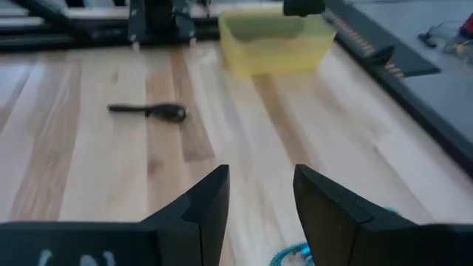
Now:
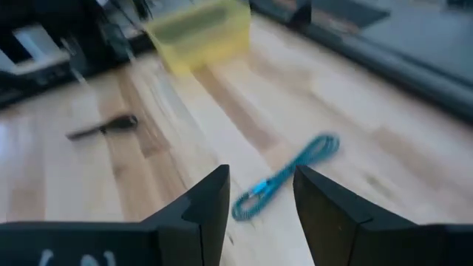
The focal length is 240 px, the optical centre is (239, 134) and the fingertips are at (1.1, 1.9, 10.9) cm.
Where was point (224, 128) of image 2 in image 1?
[274, 154]
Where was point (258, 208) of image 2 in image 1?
out of view
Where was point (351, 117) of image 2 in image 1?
[414, 190]
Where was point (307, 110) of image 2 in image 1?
[368, 165]
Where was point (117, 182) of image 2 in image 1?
[149, 180]
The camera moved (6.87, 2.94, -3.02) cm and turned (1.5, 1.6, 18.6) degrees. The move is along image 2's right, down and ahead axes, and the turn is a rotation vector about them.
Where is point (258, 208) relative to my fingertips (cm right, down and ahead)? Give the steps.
Same point in image 1: out of view, so can't triangulate
Depth by eye ≈ 25.5 cm
Right of the camera = (x - centre x) * depth / focal length = (258 - 239) * 25.5 / 240 = 2.0 cm
Down from the camera = (y - centre y) * depth / focal length = (208 - 134) * 25.5 / 240 = 7.9 cm
Offset = (right, down, depth) - fingertips = (2.0, 7.9, 25.5) - (1.1, 1.9, 10.9) = (0.9, 6.0, 14.6) cm
Is that point where the fingertips would close? no
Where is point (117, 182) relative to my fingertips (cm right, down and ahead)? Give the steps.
Same point in image 1: (149, 180)
Lens distortion: small
With the camera's turn undone = (149, 180) rotated by (-1.5, -1.6, -18.6) degrees = (162, 215)
Shift in x = 162 - 117 = 45 px
Pixels from centre = 162 - 239 = -77 px
Depth = (focal length * move right - pixels from centre * move ahead) / shift = (240 * 6.87 - (-77) * (-3.02)) / 45 = (1648.8 - 232.54) / 45 = 1416.26 / 45 = 31.5 cm
Right of the camera ≈ -16.1 cm
Down from the camera ≈ 6.5 cm
Offset = (right, down, depth) - fingertips = (-16.1, 6.5, 31.5) - (1.1, 1.9, 10.9) = (-17.2, 4.6, 20.6) cm
Is that point where the fingertips would close? no
